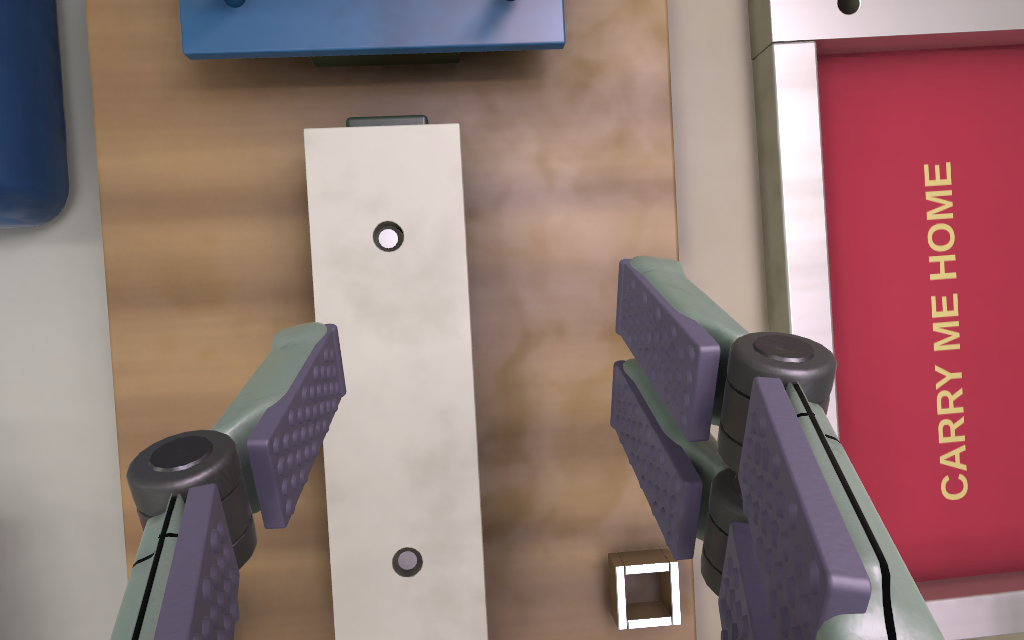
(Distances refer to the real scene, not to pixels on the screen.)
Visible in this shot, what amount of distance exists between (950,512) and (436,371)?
0.839 ft

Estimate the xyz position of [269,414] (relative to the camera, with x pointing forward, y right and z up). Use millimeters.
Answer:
(102, -41, -16)

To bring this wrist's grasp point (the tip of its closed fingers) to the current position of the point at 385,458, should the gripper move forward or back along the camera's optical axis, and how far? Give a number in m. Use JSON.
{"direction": "forward", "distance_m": 0.091}

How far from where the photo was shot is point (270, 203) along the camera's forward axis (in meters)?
0.25

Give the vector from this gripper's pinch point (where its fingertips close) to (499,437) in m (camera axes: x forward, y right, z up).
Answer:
(0.127, 0.001, -0.036)

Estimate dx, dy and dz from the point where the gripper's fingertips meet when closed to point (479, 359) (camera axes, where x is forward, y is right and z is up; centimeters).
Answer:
(12.6, -0.7, -0.3)

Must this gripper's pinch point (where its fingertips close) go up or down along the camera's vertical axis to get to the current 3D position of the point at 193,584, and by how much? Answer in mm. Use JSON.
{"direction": "down", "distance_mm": 16}

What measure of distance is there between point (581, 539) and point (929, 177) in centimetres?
23.2

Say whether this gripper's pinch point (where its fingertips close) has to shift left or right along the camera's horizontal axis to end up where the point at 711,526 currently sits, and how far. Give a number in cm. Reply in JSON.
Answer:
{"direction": "right", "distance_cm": 4.1}

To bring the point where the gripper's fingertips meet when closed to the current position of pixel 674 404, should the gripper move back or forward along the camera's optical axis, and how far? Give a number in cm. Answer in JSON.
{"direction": "back", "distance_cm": 2.5}

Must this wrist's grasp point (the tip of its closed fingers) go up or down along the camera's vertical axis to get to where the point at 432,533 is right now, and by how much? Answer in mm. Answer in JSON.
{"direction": "down", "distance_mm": 65}

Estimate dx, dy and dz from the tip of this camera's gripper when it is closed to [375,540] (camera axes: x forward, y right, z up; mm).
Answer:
(91, -44, -67)

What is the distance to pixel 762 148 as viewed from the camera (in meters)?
0.27

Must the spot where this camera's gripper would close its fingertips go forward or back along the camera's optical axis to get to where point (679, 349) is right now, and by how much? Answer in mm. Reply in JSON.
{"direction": "back", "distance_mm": 28}

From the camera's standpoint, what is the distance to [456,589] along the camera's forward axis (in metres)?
0.22

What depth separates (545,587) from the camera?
260mm

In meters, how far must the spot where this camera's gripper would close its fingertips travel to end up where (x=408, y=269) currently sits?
0.10

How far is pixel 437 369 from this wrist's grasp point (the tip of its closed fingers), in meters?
0.09

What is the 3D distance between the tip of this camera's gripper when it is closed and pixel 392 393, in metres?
0.10

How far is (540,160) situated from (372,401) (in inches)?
4.77
